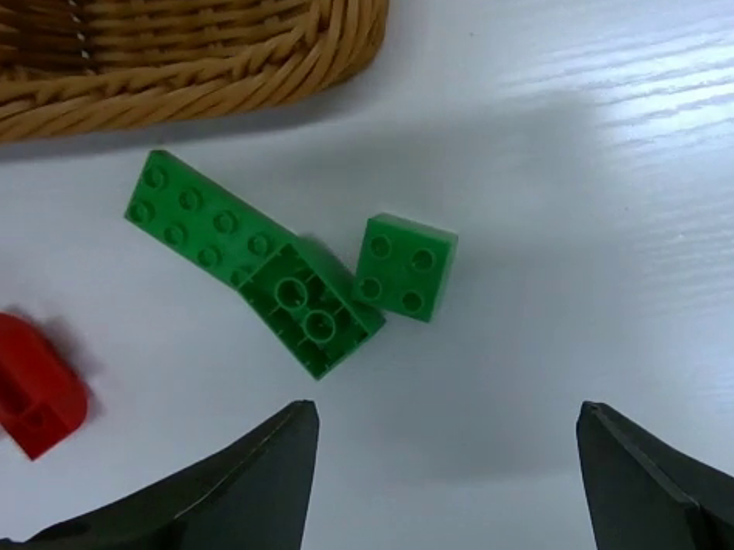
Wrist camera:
Putting the green lego near column 406, row 256 and the red lego near column 10, row 380 in a lunchbox without changing their sideways order in the image, on which side does the green lego near column 406, row 256 end up: right or left?
a. right b. left
a.
If the robot turned its wrist camera as little as possible so that the red lego near column 10, row 380 ended up dead centre, would it turn right or left?
a. right b. left
b.
Coming at the green brick near column 299, row 290 from the side nearest the gripper: is that from the right or left in the image?
a. left b. right
b.
